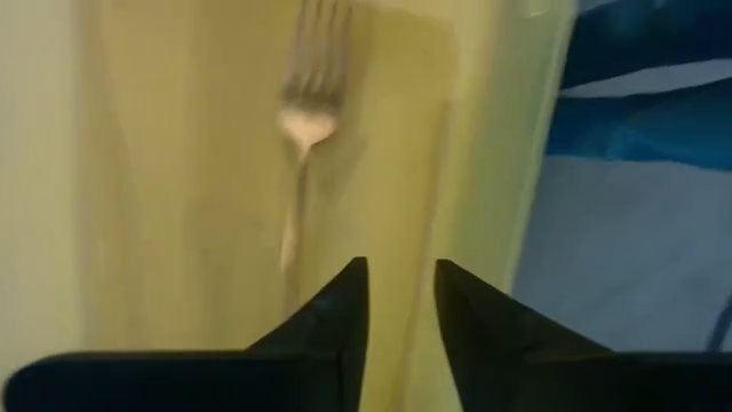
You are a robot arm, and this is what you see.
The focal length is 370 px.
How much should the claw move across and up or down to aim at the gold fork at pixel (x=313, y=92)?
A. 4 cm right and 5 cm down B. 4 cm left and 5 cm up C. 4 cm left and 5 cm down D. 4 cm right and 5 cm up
B. 4 cm left and 5 cm up
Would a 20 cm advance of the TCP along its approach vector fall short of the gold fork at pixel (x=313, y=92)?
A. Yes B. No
B. No
